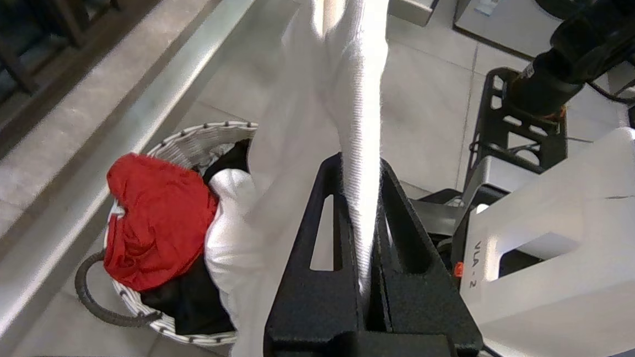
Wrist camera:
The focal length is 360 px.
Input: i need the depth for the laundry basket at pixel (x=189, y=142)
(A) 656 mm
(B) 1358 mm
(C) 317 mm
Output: A
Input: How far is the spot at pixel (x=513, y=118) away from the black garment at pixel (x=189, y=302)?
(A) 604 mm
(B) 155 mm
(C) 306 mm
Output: A
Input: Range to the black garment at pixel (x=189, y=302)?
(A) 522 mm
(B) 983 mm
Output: A
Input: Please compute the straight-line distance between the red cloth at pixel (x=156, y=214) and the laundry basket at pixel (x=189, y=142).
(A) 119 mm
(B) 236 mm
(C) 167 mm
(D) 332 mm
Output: C
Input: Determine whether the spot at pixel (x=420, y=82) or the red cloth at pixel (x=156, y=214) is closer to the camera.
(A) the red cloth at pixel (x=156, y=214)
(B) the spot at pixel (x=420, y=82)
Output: A
